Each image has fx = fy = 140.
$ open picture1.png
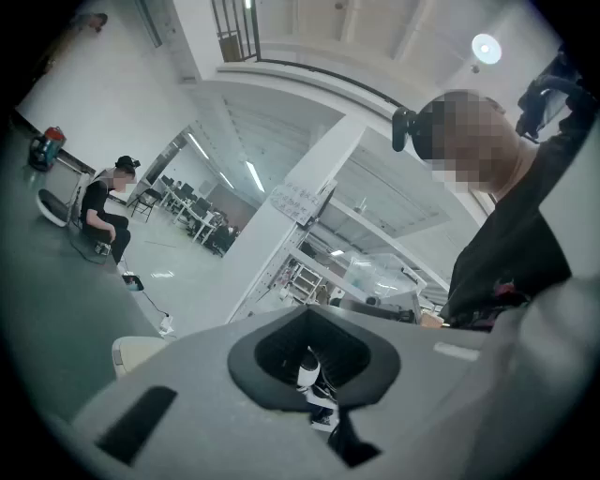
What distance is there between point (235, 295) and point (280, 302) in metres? About 0.470 meters.
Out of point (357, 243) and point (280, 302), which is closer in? Point (280, 302).
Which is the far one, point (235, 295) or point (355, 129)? Point (355, 129).
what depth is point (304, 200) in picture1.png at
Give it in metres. About 0.841 meters.
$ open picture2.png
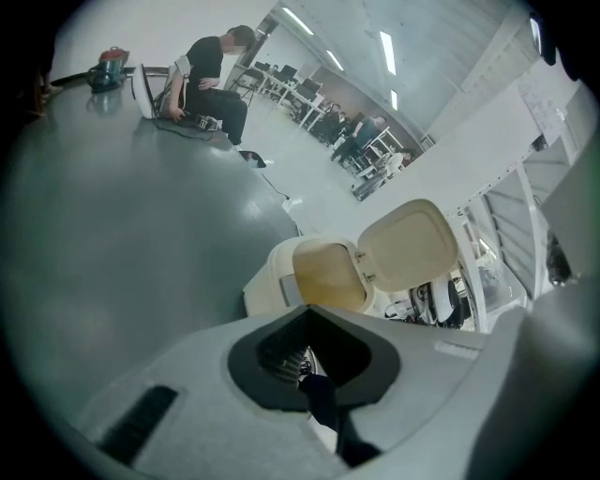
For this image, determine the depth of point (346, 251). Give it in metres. About 0.395 meters.
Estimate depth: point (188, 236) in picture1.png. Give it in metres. About 3.847 meters.
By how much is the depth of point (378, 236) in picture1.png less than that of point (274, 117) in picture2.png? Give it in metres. 1.902 meters.
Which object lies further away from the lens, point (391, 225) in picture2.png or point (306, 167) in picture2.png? Point (306, 167) in picture2.png.
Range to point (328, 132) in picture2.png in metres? About 3.866 meters.
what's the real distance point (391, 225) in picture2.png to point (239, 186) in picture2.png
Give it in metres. About 0.797 meters.
